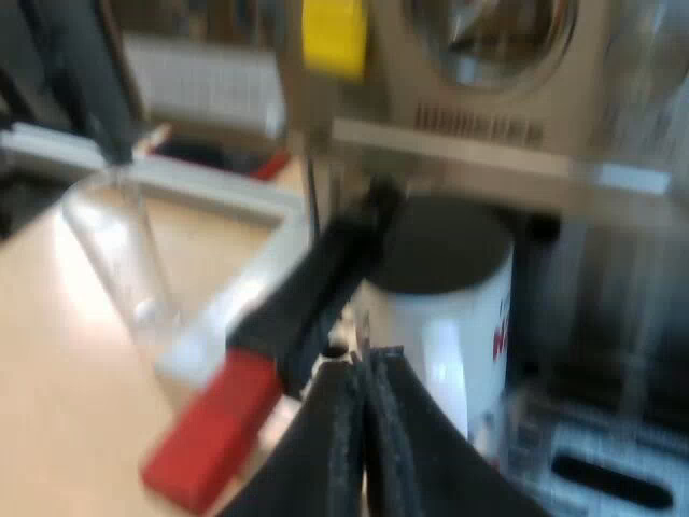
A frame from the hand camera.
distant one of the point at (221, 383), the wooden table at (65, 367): wooden table at (65, 367)
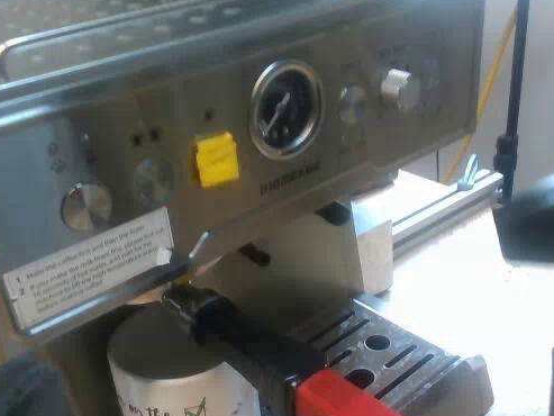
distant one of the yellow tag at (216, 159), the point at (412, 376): point at (412, 376)
